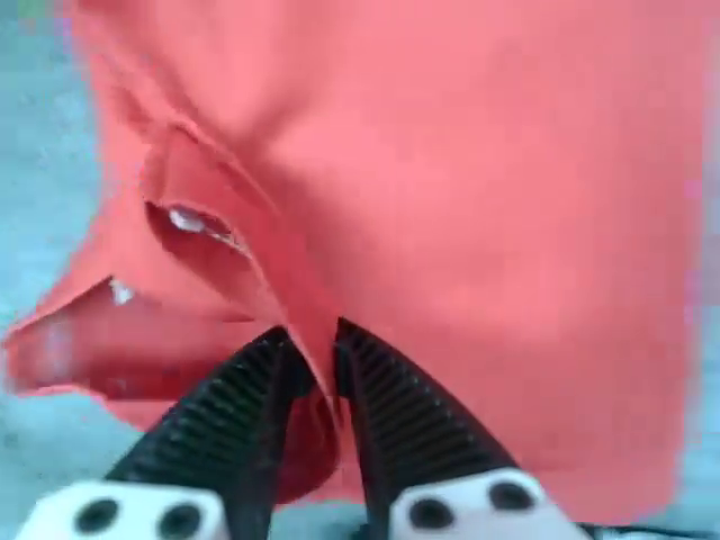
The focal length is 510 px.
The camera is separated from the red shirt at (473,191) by 13.4 cm.
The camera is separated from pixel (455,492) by 7.7 cm.
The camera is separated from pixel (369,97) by 12.7 cm.
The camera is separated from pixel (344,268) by 14.8 cm.
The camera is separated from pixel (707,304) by 14.3 cm.
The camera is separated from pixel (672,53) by 11.4 cm.
